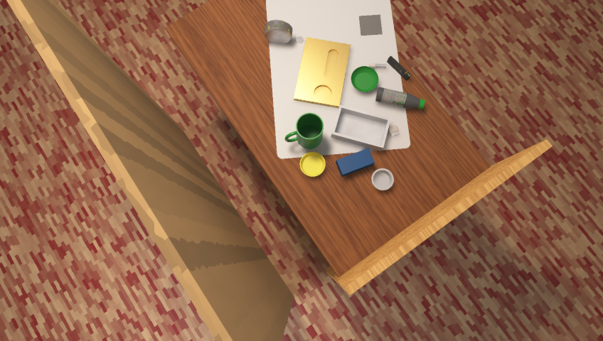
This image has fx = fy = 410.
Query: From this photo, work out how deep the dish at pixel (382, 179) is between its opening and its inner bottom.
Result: 2 cm.
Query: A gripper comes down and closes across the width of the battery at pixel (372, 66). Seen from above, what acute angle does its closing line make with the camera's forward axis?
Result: 3 degrees.
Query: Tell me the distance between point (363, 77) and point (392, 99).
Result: 12 cm.
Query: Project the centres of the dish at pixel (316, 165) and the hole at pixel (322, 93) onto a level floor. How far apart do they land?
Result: 22 cm.
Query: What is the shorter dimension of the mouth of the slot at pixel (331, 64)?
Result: 3 cm.
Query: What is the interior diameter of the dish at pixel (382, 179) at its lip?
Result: 5 cm.
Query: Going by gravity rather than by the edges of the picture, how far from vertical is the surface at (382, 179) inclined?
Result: 90 degrees.
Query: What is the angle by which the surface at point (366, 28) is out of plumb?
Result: 90 degrees.
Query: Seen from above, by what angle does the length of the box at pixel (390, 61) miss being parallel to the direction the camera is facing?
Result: 38 degrees.
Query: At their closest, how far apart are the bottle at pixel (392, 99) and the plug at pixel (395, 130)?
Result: 6 cm.
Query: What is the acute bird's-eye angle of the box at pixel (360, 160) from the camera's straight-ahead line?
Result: 73 degrees.
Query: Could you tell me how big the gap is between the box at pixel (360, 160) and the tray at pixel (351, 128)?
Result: 1 cm.
